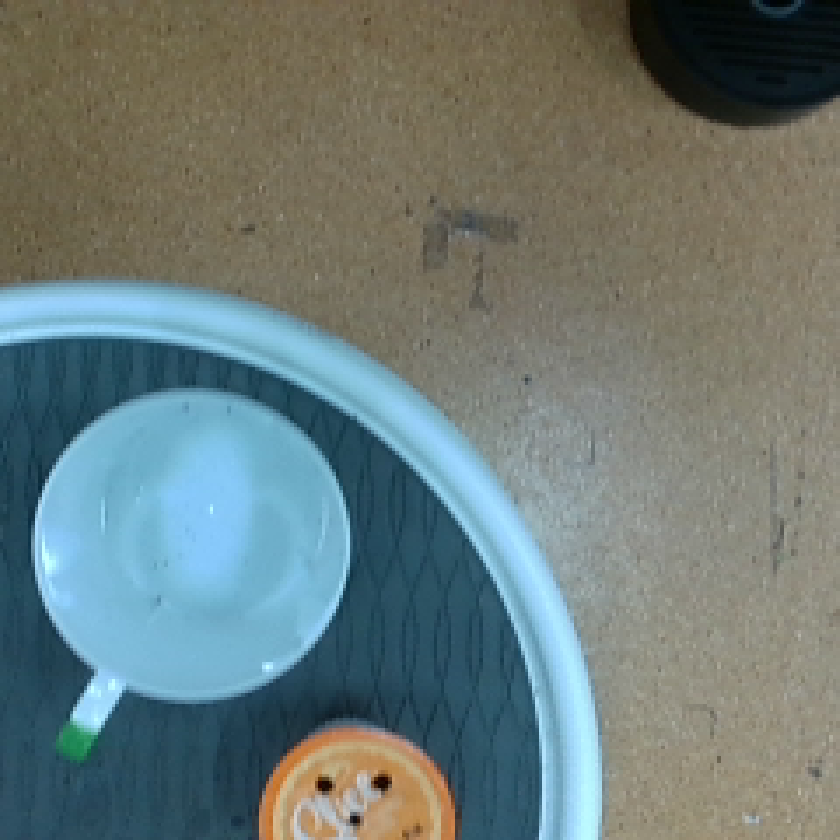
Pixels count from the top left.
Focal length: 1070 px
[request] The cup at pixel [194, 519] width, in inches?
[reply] 2.8
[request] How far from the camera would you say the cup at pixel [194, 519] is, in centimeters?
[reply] 31.5
